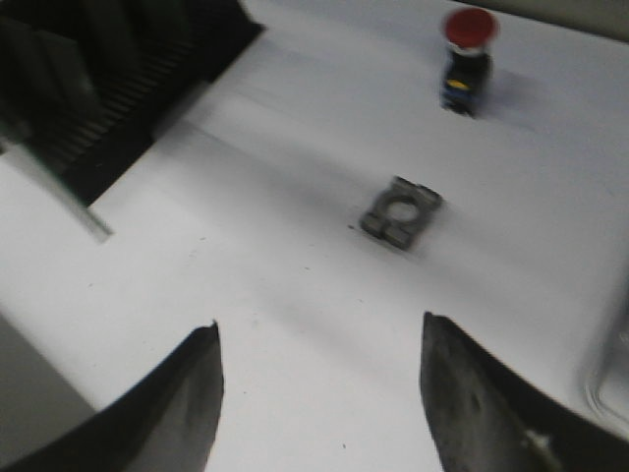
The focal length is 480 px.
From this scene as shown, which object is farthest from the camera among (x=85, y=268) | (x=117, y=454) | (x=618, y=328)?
(x=85, y=268)

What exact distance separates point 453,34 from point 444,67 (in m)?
0.091

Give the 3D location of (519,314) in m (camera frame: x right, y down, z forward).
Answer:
(0.137, 0.059, 0.322)

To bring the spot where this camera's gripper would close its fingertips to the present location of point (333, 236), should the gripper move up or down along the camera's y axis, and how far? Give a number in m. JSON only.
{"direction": "up", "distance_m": 0.023}

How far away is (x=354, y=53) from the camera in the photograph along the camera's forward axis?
0.481m

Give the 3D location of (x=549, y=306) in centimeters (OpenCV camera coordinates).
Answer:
(15.7, 5.4, 32.2)

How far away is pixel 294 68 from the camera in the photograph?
484 mm

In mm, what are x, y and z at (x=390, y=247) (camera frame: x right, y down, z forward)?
(59, 17, 363)

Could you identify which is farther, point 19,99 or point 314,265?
point 19,99

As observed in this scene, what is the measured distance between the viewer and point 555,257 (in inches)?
13.33

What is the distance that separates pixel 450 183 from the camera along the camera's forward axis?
38.4cm

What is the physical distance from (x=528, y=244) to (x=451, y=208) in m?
0.059

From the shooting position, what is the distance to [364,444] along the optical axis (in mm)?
296

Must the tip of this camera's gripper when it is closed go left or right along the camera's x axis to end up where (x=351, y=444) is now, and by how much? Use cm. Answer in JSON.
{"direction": "right", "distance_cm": 2.1}

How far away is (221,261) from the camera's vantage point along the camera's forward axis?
15.05 inches

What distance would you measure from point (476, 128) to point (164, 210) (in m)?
0.274

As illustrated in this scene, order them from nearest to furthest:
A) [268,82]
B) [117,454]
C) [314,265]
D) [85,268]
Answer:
1. [117,454]
2. [314,265]
3. [85,268]
4. [268,82]

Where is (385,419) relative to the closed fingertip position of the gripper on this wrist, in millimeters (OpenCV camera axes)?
(43, 89, 185)

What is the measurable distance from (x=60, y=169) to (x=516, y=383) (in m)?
0.419

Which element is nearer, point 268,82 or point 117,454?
point 117,454

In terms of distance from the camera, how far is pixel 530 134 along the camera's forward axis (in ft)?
1.295

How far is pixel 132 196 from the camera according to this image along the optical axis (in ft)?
1.420

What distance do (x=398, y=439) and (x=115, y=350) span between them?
20.8 centimetres

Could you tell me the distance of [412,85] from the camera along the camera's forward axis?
44.5 centimetres

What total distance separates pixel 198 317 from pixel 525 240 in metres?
0.244

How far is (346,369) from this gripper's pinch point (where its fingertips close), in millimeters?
216

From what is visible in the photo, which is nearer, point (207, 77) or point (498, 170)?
point (498, 170)
